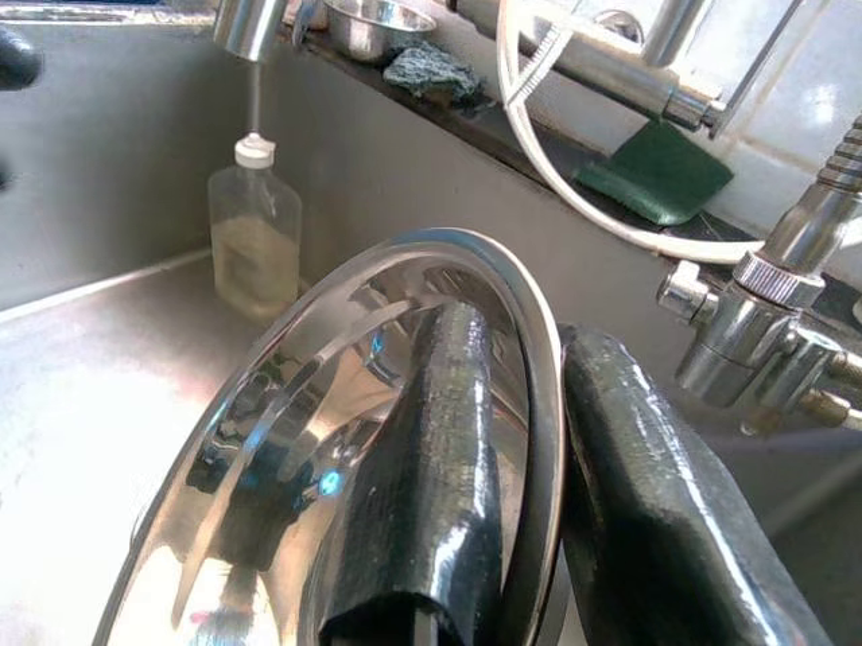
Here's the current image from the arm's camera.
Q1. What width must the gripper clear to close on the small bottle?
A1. I'd say 0.078m.

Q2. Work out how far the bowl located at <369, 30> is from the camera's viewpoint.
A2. Estimated at 0.400m.

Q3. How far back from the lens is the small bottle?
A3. Approximately 0.444m.

